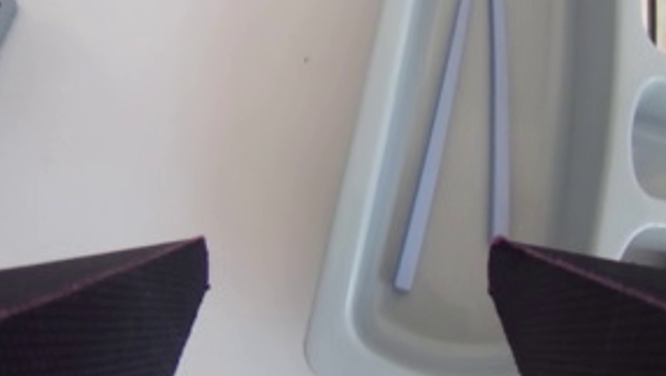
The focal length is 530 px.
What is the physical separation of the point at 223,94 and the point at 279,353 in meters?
0.10

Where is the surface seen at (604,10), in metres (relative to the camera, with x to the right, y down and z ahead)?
(0.101, -0.064, 0.170)

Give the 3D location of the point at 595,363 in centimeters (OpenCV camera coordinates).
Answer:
(3.8, 2.7, 6.9)

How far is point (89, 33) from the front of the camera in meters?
0.22

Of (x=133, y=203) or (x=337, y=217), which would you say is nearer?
(x=337, y=217)

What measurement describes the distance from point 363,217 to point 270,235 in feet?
0.17

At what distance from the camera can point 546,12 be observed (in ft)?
0.68

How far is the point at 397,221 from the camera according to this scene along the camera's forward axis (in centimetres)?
19.4

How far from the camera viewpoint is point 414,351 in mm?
173

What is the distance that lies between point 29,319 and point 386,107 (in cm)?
12.8

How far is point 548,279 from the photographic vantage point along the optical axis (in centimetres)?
8.3

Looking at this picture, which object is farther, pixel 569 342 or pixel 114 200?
pixel 114 200

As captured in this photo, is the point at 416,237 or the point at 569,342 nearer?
the point at 569,342

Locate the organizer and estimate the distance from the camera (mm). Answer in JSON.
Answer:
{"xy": [400, 29], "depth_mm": 163}

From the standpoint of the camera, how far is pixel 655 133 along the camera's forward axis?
181 millimetres

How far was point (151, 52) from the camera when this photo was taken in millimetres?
218

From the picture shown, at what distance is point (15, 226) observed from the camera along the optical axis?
0.671 ft

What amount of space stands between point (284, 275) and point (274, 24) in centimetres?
10.5
